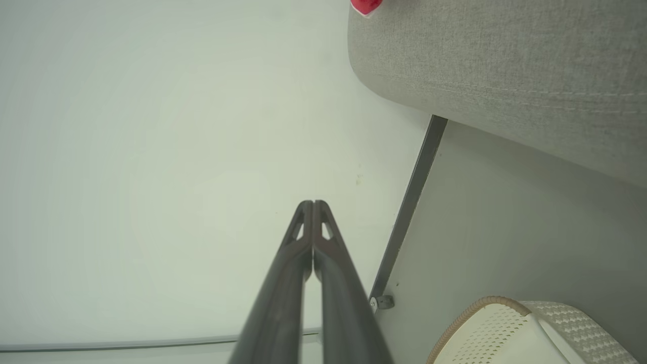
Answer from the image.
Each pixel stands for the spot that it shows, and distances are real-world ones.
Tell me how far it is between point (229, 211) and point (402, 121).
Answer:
Around 51.2 centimetres.
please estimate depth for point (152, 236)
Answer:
Around 65.1 centimetres.
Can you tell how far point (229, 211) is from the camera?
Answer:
Around 66.4 centimetres.
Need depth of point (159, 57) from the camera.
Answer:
Around 46.0 centimetres.
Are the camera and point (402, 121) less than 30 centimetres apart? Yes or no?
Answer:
No.
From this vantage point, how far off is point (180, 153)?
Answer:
Around 56.0 centimetres.
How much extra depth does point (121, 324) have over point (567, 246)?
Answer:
Around 38.7 centimetres.
